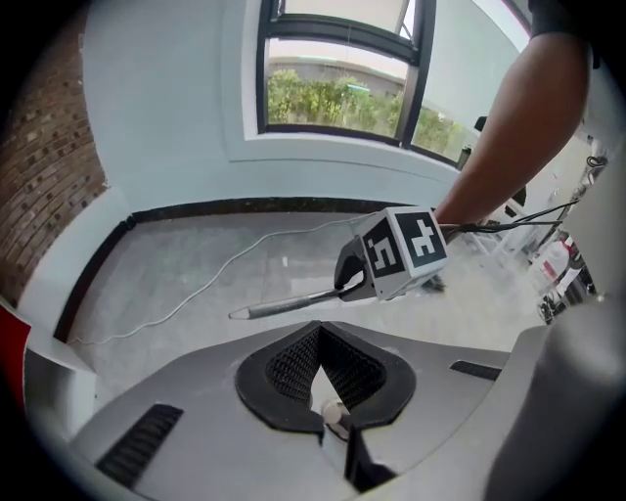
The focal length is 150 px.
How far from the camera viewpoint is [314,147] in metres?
0.581

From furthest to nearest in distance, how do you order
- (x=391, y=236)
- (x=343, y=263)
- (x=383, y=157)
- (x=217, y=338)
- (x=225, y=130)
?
(x=383, y=157), (x=225, y=130), (x=217, y=338), (x=343, y=263), (x=391, y=236)

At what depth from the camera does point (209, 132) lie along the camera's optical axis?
0.459 meters

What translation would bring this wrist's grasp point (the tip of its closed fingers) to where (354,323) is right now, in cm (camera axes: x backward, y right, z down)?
(-31.3, 10.3, 17.3)

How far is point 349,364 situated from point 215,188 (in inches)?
34.98

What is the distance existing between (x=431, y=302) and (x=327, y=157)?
76.3 centimetres

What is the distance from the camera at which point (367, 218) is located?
827 millimetres

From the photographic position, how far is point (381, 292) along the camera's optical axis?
0.149 metres

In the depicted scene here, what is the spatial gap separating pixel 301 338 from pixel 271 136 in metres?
0.808

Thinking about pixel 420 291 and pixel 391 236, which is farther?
pixel 420 291

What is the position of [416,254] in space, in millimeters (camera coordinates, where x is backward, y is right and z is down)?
(-115, 84, 4)

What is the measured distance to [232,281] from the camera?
0.493m

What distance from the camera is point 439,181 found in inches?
28.39

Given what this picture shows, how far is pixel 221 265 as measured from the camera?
53.1cm

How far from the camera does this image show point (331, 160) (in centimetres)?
63.3

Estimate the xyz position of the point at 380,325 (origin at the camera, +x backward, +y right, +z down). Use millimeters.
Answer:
(-420, 194, 238)

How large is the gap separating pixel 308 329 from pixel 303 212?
76.7 cm

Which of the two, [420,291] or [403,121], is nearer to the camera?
[420,291]

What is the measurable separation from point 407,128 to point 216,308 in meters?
1.354

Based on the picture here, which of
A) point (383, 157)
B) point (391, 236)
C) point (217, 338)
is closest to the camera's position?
point (391, 236)

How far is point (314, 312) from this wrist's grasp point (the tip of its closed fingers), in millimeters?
367

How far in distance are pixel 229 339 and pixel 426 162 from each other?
1.174m

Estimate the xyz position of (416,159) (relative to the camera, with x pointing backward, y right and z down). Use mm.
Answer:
(-632, 518, -482)

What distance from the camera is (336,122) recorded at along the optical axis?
0.761 meters

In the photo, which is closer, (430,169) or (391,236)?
(391,236)

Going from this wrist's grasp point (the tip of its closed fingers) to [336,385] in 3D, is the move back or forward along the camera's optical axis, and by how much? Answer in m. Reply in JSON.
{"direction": "back", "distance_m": 0.027}

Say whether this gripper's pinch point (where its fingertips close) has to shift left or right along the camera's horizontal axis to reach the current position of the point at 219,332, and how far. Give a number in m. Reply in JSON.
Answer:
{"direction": "left", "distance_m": 0.309}
